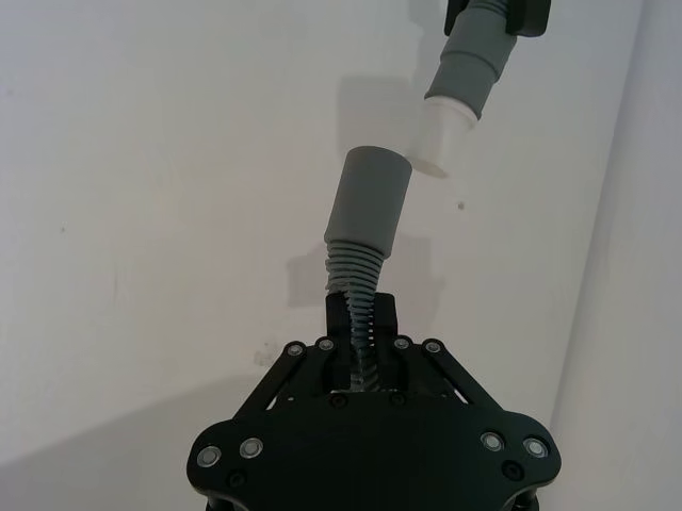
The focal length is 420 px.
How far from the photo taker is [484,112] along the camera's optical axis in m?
0.349

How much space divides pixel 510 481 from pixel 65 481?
0.239 metres

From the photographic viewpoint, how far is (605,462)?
1.283 ft

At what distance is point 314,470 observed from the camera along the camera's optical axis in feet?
0.332

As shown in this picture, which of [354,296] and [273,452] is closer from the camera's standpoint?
[273,452]

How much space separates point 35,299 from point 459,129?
0.757 ft

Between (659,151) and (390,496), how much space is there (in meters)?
0.454

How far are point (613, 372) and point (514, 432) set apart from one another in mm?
354

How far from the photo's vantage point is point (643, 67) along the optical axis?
42.1 centimetres

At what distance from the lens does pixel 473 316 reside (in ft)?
1.113

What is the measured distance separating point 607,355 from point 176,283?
0.386m

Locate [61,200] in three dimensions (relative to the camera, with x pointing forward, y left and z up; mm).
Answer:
(223, 149, 30)

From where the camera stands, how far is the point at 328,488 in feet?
0.319

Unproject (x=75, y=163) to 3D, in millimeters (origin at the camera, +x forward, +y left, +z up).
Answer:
(226, 143, 50)

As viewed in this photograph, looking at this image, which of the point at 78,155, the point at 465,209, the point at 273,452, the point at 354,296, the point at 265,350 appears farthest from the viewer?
the point at 465,209

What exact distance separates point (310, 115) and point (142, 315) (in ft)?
0.543

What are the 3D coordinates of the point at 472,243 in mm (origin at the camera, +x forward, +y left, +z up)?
(340, -109, 10)

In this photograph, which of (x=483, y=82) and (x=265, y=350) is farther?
(x=265, y=350)

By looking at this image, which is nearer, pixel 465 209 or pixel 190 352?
pixel 190 352

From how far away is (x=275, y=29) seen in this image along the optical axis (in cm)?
27.2

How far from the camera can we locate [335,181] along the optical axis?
0.290 m

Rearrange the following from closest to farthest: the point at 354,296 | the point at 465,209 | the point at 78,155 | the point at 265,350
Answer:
the point at 354,296, the point at 78,155, the point at 265,350, the point at 465,209

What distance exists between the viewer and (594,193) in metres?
0.398
